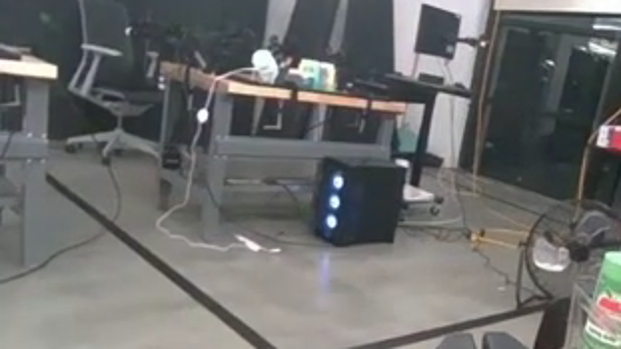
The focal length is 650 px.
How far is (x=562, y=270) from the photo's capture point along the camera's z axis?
123.56 inches

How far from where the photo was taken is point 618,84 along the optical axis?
184.44 inches

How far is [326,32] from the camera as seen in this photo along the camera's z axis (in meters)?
4.424

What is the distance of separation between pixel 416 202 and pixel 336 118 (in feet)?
3.308

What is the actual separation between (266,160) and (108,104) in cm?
151.2

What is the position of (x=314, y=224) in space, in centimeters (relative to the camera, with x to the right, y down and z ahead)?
(3.3, 29.6, 385.8)

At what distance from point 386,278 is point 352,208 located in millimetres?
560

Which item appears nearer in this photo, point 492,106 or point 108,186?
point 108,186

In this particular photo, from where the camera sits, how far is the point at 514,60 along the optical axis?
530.3 cm

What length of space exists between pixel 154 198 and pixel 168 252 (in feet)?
3.100

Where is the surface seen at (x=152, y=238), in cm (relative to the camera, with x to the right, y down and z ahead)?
(-78.9, 33.6, 348.7)

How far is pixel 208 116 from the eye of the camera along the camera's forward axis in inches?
139.16

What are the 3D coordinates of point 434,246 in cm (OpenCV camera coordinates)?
(78.3, 45.1, 401.6)

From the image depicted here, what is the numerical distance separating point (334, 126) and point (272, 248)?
84.1 cm

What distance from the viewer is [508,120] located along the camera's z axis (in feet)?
17.564

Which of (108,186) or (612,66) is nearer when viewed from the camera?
(108,186)

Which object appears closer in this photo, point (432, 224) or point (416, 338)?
point (416, 338)

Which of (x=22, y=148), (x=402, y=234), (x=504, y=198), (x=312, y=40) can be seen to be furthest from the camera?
(x=504, y=198)

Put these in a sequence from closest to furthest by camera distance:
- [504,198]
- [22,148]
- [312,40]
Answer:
[22,148], [312,40], [504,198]

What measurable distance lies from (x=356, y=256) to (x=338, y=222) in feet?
0.737

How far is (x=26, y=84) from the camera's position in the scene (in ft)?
9.128

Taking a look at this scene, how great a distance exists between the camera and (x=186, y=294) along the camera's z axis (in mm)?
2823

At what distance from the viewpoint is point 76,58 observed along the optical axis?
4.511 metres
